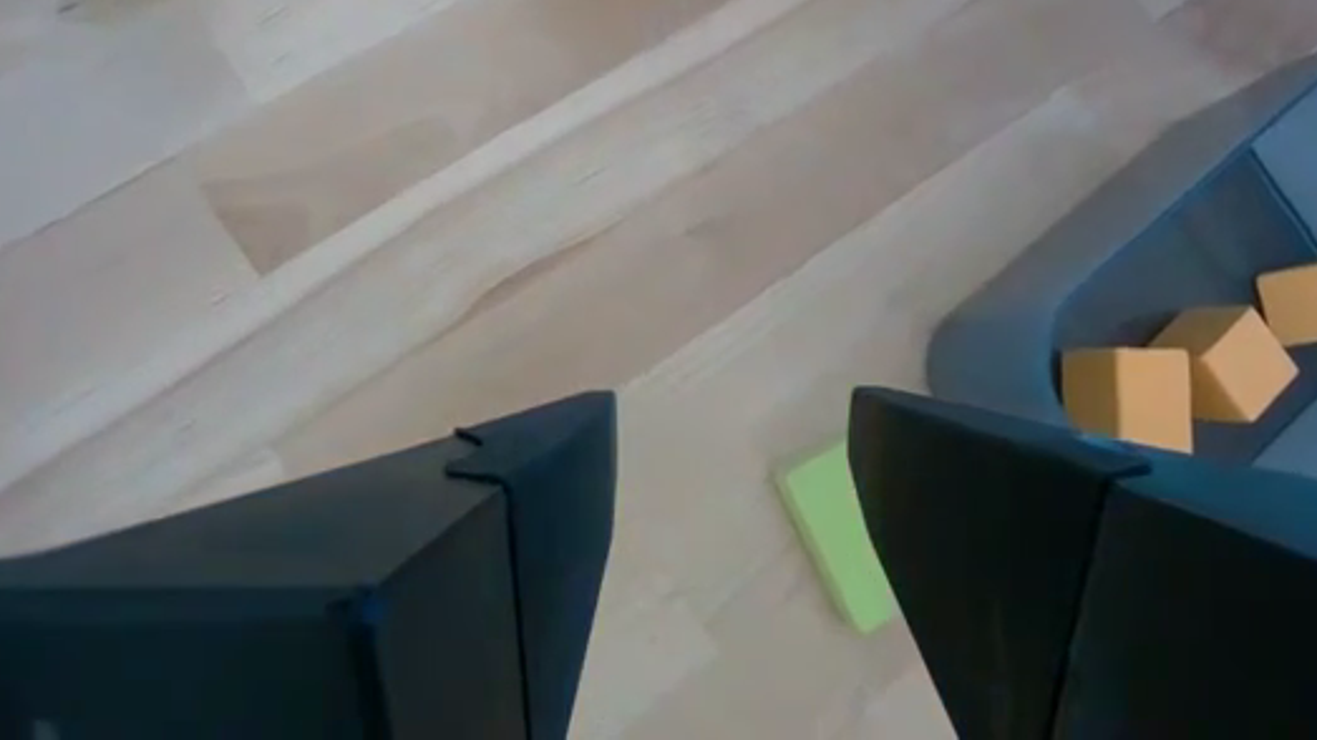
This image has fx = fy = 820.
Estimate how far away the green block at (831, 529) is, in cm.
27.2
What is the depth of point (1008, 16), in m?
0.32
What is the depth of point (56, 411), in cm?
24.3
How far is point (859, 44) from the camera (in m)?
0.31
